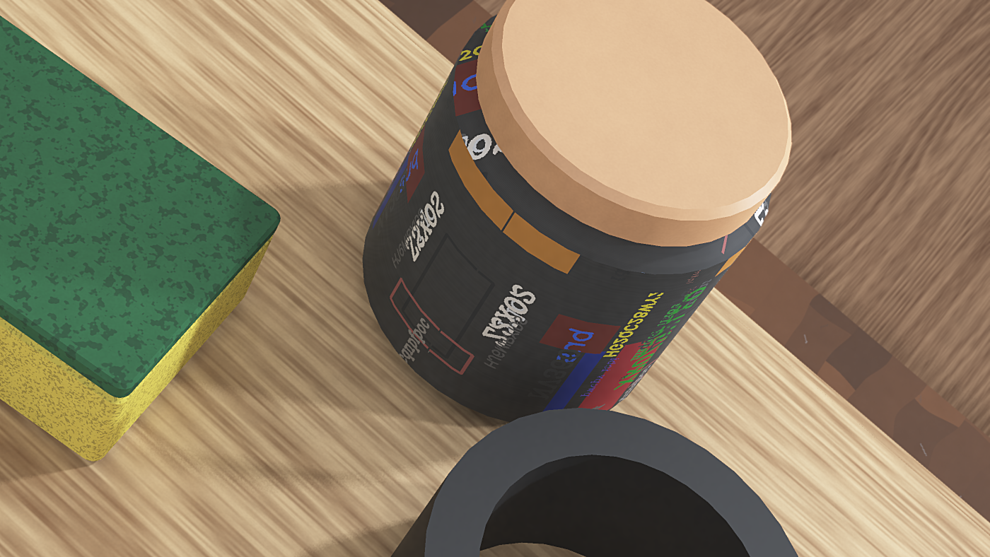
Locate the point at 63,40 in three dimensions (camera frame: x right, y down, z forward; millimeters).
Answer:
(-124, -68, 581)

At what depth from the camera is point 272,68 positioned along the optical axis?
23.77 inches

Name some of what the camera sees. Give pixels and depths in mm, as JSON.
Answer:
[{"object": "jar", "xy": [573, 200], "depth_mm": 487}]

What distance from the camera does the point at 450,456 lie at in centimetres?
54.7

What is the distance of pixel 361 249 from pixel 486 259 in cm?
7.6

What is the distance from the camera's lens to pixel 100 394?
0.484 m

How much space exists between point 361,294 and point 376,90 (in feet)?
0.253

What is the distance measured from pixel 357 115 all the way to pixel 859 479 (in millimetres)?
184

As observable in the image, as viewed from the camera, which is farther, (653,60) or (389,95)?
(389,95)

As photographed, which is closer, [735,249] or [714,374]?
[735,249]

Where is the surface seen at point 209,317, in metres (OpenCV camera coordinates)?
(-0.073, 0.010, 0.518)

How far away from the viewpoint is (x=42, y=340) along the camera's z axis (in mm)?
480

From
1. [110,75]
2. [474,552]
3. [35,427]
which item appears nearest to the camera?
[474,552]

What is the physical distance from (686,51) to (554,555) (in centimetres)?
13.8

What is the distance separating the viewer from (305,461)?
1.738 feet

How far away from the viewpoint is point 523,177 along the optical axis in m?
0.493

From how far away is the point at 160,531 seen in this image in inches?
19.80

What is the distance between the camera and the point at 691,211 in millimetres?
489
